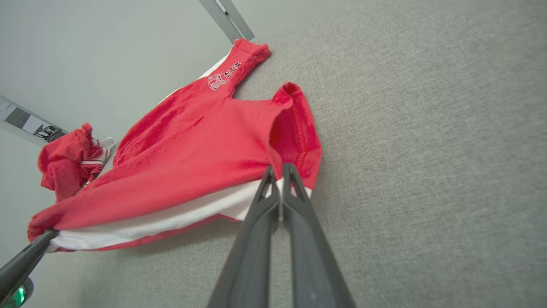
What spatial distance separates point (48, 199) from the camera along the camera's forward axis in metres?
0.759

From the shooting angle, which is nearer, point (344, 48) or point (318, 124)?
point (318, 124)

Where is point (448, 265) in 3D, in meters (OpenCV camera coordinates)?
(0.088, 0.056, 0.103)

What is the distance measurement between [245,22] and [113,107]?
0.689 m

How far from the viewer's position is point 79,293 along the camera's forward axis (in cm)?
29.0

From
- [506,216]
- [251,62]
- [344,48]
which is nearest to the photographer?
[506,216]

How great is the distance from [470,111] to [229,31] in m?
0.718

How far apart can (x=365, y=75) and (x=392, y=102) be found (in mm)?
40

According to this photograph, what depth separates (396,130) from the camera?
0.467 ft

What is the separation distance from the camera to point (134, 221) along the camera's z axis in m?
0.182

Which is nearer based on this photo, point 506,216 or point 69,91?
point 506,216

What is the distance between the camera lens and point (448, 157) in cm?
11.9

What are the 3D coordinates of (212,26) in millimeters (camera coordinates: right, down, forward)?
(-196, -405, 667)

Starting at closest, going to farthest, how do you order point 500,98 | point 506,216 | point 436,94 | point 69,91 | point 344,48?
point 506,216 < point 500,98 < point 436,94 < point 344,48 < point 69,91

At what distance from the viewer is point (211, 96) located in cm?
28.1

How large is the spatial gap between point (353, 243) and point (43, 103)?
4.326ft

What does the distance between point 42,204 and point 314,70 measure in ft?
3.526

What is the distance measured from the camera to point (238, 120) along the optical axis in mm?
194

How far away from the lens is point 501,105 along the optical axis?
0.115m

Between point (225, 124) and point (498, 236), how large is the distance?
209mm

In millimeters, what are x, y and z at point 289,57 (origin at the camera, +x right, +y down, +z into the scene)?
(19, -119, 262)

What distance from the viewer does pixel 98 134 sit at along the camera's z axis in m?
1.015
